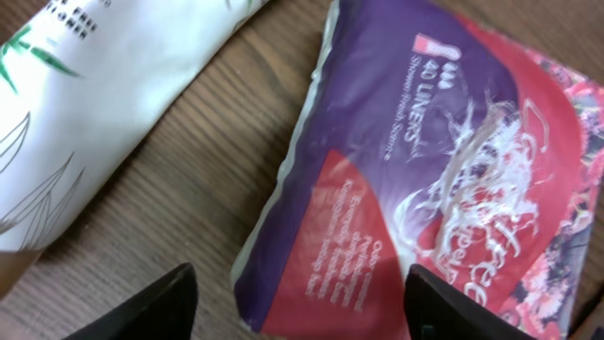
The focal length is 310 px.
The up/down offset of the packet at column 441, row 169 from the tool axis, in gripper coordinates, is 0.03m up.
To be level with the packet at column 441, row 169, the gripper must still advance 0.02m.
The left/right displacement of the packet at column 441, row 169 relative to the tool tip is 0.05m to the right.
